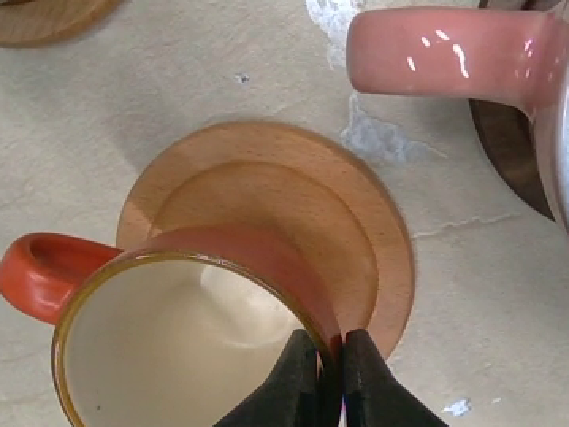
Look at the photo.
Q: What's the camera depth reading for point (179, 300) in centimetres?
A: 17.4 centimetres.
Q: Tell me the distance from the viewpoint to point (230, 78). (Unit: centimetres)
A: 17.8 centimetres.
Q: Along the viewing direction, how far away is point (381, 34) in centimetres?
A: 9.7 centimetres.
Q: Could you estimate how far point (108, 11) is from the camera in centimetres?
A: 17.9 centimetres.
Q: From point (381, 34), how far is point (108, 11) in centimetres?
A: 10.6 centimetres.
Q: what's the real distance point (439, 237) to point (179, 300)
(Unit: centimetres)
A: 7.6 centimetres.
